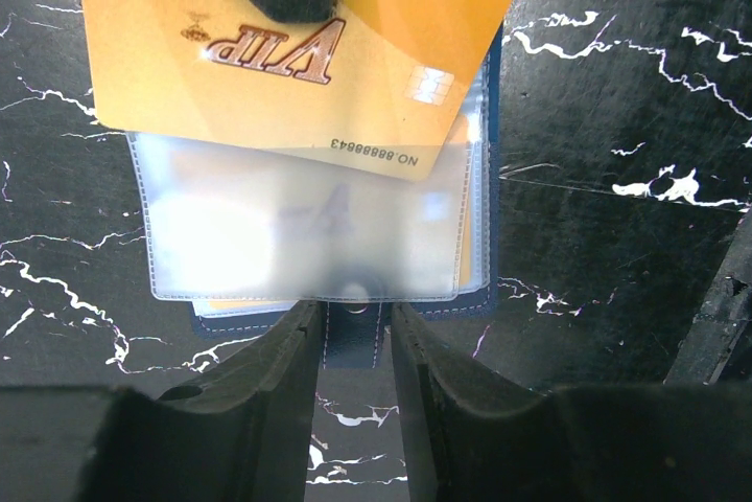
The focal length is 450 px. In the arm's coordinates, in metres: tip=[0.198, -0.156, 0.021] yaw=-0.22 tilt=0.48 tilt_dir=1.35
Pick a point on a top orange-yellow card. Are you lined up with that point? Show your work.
Top orange-yellow card: pixel (339, 91)
Going straight down, the gripper lands at: (353, 309)
Offset right in the image ≈ -0.002 m
Offset up in the image ≈ 0.069 m
Image right, in the arm's axes = (cos(yaw), sin(yaw)) = (cos(-0.22), sin(-0.22)) = (0.976, -0.218)
Image up, in the arm's axes = (-sin(yaw), cos(yaw)) = (0.218, 0.976)
Move = offset right * image right + offset up * image up = -0.002 * (0.976, -0.218) + 0.069 * (0.218, 0.976) = (0.013, 0.068) m
Target = tip + move = (0.198, -0.156) + (0.013, 0.068) = (0.211, -0.088) m
Length of the move = sqrt(0.013^2 + 0.068^2) = 0.069 m
Lined up (within 0.02 m)? 0.069 >= 0.02, so no
